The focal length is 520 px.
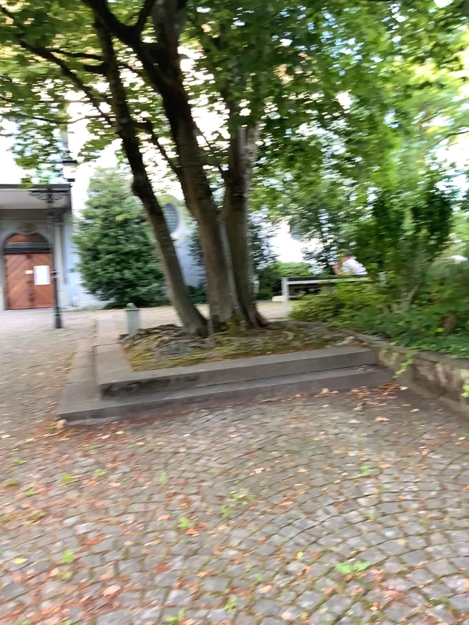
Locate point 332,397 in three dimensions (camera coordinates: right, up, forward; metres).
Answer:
(0.87, -0.82, 4.60)

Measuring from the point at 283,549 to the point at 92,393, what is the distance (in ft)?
9.92

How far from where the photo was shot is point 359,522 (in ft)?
8.05

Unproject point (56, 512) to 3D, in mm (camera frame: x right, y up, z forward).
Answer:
(-950, -1110, 2781)

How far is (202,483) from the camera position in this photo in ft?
9.98

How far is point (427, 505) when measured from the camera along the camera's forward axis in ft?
8.43

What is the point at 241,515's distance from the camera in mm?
2625

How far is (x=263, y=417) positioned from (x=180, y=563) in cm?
207

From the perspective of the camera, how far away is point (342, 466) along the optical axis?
3.13 m

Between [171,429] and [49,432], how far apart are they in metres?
0.98

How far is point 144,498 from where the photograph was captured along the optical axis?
289 centimetres

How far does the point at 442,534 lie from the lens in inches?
90.9

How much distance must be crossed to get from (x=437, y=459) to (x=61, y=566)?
2.17 meters

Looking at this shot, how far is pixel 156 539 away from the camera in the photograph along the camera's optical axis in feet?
8.05

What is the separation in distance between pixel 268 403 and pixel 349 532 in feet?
7.52

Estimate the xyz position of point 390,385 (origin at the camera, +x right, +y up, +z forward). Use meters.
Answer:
(1.45, -0.74, 4.77)

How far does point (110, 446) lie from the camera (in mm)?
3754
